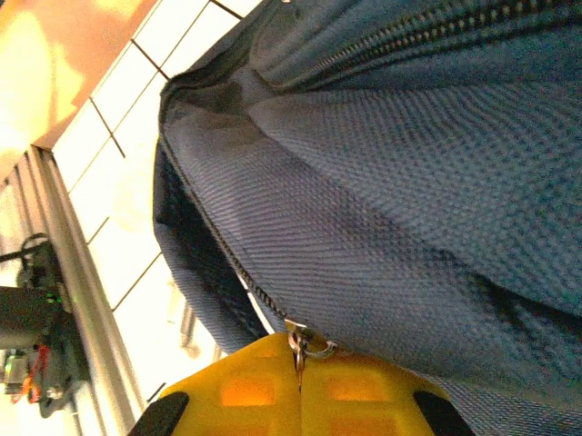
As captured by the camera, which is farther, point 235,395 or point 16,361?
point 16,361

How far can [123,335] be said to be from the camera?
0.333 m

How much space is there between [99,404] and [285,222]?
347mm

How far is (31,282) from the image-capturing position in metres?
0.430

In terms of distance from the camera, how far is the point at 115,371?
32.7 centimetres

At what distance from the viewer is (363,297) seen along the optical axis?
0.211 ft

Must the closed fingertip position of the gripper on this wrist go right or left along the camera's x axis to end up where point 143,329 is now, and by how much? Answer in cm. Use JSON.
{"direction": "left", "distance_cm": 13.5}

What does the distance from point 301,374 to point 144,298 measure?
30.0cm

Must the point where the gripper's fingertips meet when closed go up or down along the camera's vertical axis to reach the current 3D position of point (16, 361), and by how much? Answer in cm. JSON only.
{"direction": "down", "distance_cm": 11.7}

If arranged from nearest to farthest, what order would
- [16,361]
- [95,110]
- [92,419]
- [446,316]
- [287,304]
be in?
[446,316] → [287,304] → [92,419] → [16,361] → [95,110]

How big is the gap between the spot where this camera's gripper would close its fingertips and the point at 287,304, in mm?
23

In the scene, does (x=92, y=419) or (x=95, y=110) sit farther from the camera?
(x=95, y=110)

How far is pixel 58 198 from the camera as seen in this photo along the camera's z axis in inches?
18.70

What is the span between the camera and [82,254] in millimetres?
408

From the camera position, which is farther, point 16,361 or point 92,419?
point 16,361

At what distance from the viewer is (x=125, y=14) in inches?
20.64

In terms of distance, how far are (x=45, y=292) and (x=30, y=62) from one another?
34.0 centimetres

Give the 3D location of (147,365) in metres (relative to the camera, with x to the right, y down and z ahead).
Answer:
(-0.123, 0.124, 0.307)

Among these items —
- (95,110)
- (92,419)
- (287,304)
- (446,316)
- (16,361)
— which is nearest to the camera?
(446,316)

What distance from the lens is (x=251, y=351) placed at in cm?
8.0

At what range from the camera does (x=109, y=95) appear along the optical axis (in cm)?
47.5

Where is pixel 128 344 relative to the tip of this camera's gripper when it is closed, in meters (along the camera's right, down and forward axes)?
(-0.150, 0.078, 0.234)

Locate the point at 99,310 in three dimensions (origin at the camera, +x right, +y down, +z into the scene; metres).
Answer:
(-0.195, 0.090, 0.364)

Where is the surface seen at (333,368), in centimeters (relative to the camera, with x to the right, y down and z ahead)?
(0.9, 2.9, 7.2)

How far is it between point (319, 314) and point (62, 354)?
38.8 cm

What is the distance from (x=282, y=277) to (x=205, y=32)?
401mm

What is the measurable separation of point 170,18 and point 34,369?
1.413 feet
